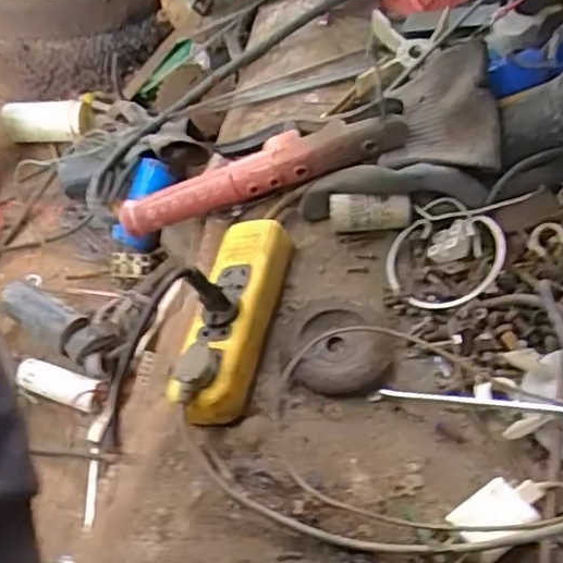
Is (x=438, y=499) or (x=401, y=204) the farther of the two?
(x=401, y=204)

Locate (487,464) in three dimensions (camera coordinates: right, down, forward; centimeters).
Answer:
(14.7, 13.2, 50.6)

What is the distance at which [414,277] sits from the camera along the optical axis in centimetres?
61.5

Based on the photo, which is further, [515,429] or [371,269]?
[371,269]

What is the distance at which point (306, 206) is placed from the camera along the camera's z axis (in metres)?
0.653

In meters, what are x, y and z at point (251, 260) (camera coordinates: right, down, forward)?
(-0.027, -0.017, 0.606)

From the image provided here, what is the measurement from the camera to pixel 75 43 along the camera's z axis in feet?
3.416

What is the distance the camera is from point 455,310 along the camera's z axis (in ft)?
1.886

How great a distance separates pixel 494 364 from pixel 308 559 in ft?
0.681

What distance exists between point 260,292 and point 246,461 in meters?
0.141

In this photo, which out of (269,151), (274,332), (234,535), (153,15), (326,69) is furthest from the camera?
(153,15)

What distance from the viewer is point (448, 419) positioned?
53.0 centimetres

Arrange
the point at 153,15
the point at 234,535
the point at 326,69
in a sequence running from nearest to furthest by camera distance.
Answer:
the point at 234,535, the point at 326,69, the point at 153,15

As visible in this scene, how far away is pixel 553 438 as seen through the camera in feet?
1.666

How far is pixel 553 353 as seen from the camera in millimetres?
542

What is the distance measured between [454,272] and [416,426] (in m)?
0.141

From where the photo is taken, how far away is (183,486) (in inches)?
20.08

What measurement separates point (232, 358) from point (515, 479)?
221mm

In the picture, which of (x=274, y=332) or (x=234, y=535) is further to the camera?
(x=274, y=332)

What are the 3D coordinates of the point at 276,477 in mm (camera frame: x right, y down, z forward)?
(-4, 144, 505)

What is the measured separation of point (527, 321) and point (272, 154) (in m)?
0.266

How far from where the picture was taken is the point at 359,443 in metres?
0.525

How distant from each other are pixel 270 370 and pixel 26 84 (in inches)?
29.20
